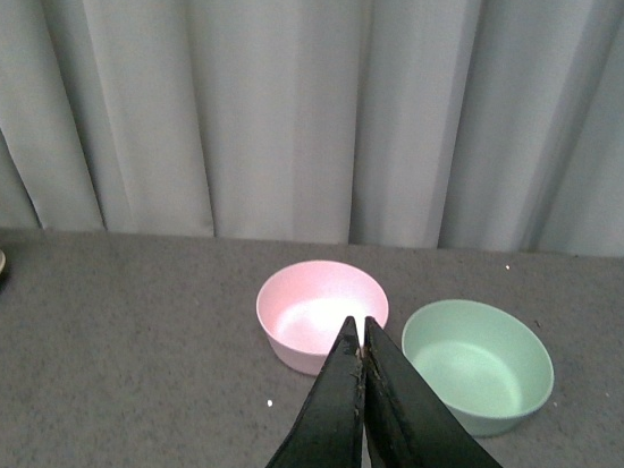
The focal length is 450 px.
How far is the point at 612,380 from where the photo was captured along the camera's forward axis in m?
0.402

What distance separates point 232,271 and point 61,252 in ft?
0.709

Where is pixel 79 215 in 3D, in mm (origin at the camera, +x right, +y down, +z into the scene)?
(-295, -23, 571)

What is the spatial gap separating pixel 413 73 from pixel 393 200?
0.153m

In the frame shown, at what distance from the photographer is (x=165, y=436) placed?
0.353 meters

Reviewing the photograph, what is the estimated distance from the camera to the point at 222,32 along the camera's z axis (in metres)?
0.446

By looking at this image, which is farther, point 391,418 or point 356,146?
point 356,146

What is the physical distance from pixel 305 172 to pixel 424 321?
0.210m

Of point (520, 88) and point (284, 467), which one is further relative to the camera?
point (520, 88)

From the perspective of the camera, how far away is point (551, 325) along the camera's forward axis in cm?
45.8

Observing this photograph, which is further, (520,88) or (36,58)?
(520,88)

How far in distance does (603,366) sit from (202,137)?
0.472 m

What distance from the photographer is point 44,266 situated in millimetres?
523

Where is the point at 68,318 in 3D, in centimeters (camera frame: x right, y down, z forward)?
(-24.7, 8.6, 45.7)

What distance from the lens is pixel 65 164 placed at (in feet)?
1.692

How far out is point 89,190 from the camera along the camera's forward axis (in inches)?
21.75

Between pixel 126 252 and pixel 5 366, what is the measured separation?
0.595 feet

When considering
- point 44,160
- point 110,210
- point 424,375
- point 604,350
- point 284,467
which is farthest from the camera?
point 110,210

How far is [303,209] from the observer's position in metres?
0.541

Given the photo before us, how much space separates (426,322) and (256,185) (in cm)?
25.3

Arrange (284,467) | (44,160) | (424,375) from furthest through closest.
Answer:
1. (44,160)
2. (424,375)
3. (284,467)

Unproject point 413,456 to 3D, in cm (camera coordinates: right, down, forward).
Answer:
(1.4, 3.1, 6.4)

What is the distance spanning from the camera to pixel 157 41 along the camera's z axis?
1.410ft
